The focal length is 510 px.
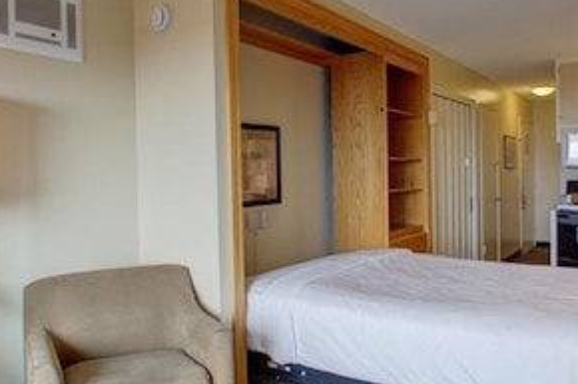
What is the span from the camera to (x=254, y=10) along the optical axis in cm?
359

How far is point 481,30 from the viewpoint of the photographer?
417 centimetres

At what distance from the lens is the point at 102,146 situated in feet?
9.59

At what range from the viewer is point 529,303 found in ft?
7.23

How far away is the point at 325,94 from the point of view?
4.35 metres

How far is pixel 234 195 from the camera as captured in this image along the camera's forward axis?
2.79 metres

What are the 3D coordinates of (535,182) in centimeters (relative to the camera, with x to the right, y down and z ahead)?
(389, -16, 755)

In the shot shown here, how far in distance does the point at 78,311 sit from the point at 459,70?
14.3ft

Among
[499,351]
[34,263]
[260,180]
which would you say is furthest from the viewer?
[260,180]

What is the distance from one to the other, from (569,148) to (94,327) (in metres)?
4.71

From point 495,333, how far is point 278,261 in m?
2.10

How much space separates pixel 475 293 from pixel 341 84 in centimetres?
229

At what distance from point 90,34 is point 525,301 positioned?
257 cm

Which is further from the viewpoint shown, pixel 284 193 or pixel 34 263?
pixel 284 193

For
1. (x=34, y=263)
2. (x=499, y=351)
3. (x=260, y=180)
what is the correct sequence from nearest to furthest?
1. (x=499, y=351)
2. (x=34, y=263)
3. (x=260, y=180)

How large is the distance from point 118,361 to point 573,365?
1.90m

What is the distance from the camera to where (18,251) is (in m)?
2.63

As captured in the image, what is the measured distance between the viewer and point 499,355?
1.96m

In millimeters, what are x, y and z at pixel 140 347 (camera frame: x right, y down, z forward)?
(-678, 743, 2619)

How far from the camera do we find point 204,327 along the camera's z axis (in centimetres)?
241

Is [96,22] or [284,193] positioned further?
[284,193]

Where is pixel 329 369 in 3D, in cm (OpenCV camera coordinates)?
(22, 87, 255)

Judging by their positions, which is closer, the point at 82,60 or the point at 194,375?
the point at 194,375
